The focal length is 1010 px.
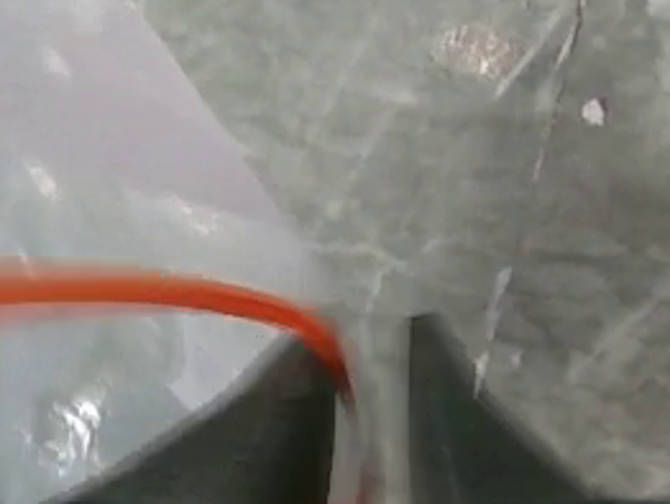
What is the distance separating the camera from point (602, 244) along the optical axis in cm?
20.5

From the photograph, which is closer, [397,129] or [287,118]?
[397,129]

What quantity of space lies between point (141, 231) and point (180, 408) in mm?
58

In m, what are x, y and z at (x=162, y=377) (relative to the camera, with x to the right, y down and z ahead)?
(-0.054, 0.039, 0.324)

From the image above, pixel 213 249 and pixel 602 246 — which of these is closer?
pixel 602 246

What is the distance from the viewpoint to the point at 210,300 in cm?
29.6

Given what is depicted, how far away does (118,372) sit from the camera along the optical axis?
340mm

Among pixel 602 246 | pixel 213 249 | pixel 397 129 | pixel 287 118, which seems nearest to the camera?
pixel 602 246

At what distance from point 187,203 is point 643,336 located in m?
0.139

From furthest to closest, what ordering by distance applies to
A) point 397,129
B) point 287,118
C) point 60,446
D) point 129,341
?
point 60,446 → point 129,341 → point 287,118 → point 397,129

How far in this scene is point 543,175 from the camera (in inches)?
8.22

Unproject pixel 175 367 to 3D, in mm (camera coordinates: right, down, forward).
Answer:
(-49, 35, 318)

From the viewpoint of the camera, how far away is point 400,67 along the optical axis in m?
0.226

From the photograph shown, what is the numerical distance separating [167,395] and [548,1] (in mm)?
186

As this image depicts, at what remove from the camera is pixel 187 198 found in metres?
0.290

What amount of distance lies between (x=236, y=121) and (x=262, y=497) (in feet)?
0.629

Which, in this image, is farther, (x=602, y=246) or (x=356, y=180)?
(x=356, y=180)

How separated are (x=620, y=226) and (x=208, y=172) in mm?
123

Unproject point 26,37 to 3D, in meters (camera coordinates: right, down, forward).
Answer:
(-0.096, -0.067, 0.318)

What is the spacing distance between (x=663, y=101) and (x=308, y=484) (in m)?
0.114

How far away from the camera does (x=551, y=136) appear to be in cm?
20.5

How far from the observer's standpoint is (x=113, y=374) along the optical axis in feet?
1.122

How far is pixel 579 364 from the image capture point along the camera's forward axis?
21.7 centimetres
